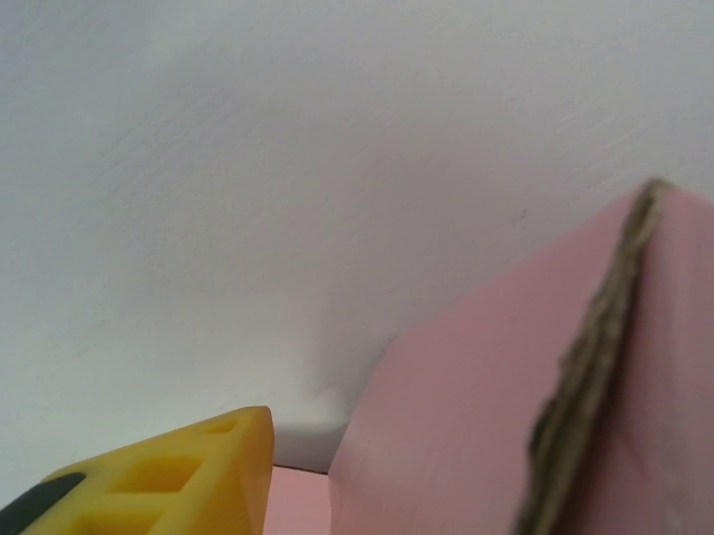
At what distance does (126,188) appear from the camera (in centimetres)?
12.7

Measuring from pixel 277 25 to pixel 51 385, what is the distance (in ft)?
0.437

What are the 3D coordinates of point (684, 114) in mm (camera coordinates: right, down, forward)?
(82, -38, 107)

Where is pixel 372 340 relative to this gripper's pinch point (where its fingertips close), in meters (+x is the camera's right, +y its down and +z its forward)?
(0.003, -0.013, 0.034)

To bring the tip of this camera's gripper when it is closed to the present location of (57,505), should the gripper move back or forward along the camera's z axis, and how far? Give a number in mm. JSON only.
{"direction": "back", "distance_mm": 35}

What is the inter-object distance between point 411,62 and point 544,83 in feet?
0.112

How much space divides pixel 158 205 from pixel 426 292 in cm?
8.1

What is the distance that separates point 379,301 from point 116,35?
0.340 ft

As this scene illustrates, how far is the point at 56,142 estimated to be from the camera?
12.7cm

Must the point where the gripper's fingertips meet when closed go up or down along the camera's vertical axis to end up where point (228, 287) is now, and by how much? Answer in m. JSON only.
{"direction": "up", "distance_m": 0.029}

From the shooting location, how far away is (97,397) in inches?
5.60

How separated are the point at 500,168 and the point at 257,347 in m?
0.086

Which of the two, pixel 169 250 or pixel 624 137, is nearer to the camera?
pixel 624 137

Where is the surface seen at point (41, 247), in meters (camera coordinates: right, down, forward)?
(-0.097, -0.006, 0.134)

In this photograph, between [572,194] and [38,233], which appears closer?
[572,194]

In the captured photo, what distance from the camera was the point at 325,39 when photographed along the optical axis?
113 mm

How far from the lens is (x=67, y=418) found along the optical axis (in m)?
0.145

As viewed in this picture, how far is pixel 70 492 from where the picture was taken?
6.1 centimetres

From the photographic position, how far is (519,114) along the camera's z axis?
0.365 ft

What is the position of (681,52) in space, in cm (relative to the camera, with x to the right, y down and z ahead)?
(7.9, -5.2, 10.4)

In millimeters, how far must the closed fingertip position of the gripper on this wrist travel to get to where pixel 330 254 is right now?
50

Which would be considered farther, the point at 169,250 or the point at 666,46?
the point at 169,250

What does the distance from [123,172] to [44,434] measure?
0.095 meters

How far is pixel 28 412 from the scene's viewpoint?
0.147m

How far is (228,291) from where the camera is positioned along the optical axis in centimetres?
13.0
